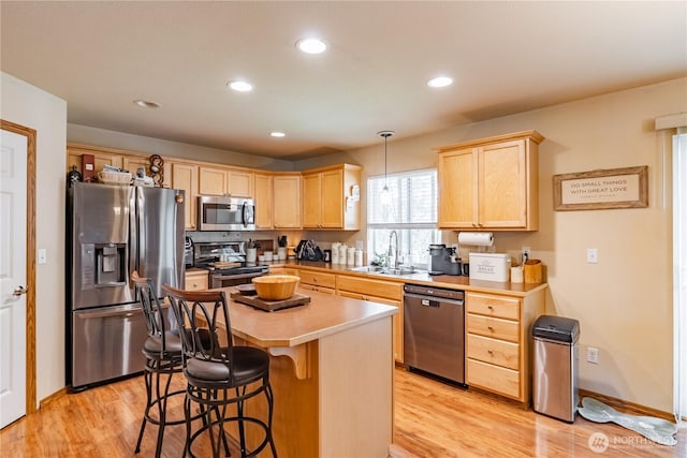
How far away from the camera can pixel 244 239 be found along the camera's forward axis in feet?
17.0

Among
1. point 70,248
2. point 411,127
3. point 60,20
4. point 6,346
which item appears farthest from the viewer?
point 411,127

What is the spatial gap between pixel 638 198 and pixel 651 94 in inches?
30.9

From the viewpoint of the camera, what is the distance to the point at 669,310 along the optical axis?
264cm

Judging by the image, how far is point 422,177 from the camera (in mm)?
4207

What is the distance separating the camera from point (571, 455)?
7.22 feet

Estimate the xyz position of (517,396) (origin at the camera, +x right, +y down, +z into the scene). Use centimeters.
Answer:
(134, 128, 278)

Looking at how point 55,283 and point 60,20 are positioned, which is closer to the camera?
point 60,20

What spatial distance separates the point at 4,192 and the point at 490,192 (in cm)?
376

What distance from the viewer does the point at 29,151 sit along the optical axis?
8.86 feet

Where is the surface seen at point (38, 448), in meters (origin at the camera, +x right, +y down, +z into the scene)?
(-1.89, 1.37, 2.25)

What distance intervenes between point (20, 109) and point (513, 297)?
3.94 m

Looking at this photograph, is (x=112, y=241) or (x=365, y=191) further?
(x=365, y=191)

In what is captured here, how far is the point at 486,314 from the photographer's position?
295cm

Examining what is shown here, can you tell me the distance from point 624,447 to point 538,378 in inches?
23.1

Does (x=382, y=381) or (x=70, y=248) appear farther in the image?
(x=70, y=248)

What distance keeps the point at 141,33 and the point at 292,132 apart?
7.06 ft

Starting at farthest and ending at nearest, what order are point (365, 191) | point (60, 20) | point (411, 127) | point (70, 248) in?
point (365, 191)
point (411, 127)
point (70, 248)
point (60, 20)

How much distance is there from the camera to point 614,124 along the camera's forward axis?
113 inches

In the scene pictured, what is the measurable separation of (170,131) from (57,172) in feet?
4.16

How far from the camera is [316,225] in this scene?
16.4ft

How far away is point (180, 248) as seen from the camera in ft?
12.0

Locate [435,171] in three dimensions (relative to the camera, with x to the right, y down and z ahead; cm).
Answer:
(103, -65, 405)
